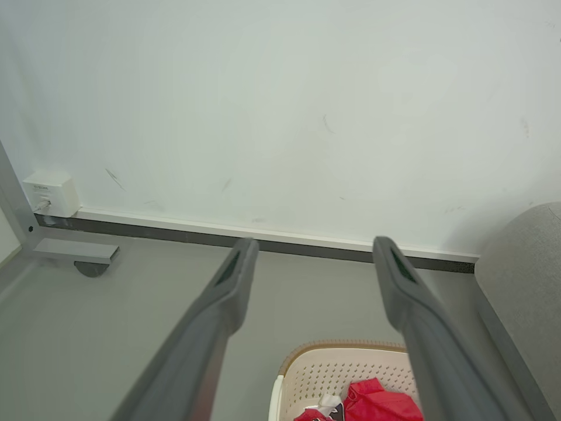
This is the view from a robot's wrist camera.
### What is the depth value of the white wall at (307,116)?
Close to 60.2 centimetres.

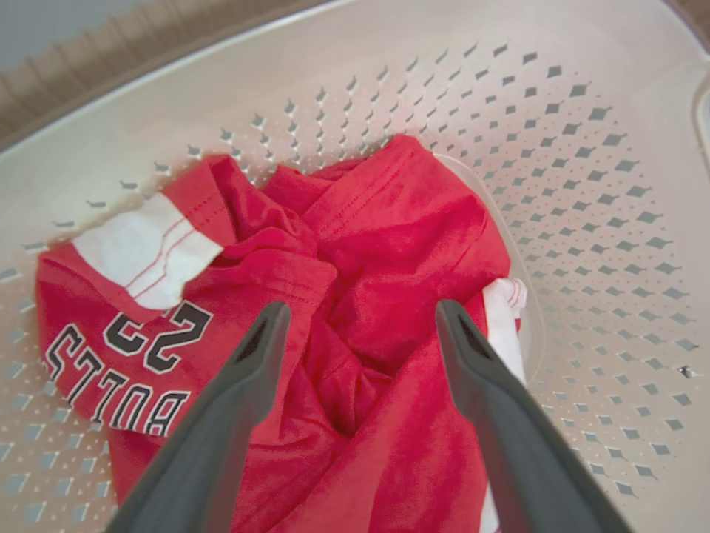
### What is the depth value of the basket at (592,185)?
Close to 17.2 centimetres.

